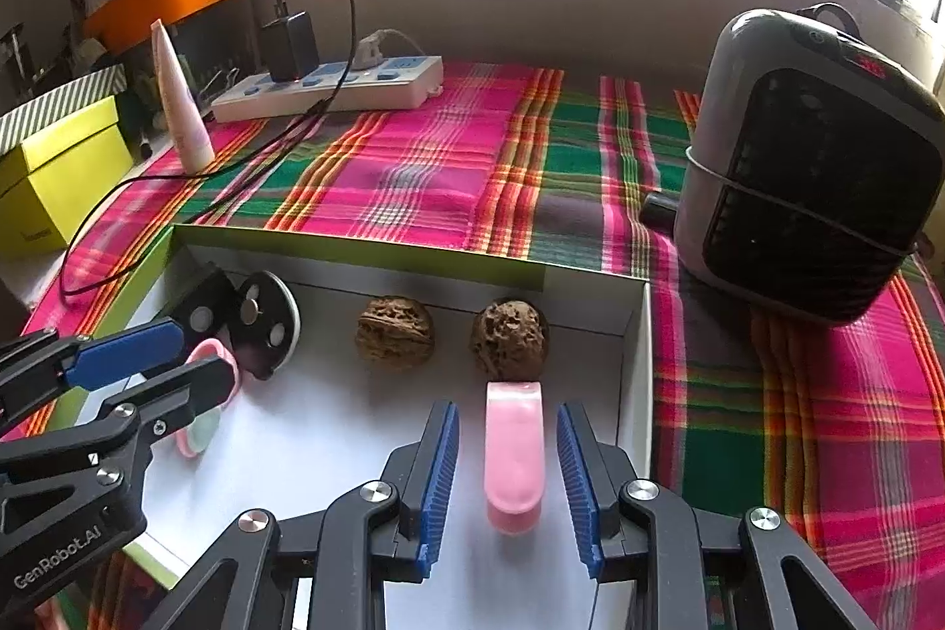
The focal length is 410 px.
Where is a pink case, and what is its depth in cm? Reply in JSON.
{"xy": [513, 455], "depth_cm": 11.3}
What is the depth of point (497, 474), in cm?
11.0
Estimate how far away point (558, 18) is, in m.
0.374
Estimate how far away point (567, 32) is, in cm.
38.3
